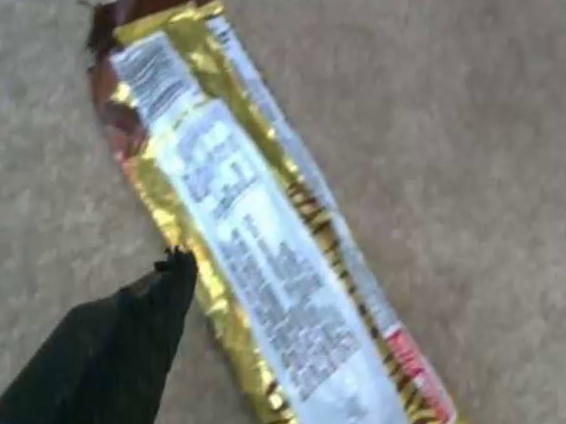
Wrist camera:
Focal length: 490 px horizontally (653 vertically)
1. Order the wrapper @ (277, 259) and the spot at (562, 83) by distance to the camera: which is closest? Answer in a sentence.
Of the wrapper @ (277, 259) and the spot at (562, 83), the shallower in depth is the wrapper @ (277, 259).
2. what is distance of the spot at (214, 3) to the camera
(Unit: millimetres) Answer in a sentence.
The camera sees the spot at (214, 3) at a depth of 249 millimeters.
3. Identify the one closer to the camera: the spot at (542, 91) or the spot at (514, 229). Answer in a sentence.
Of the spot at (542, 91) and the spot at (514, 229), the shallower in depth is the spot at (514, 229).
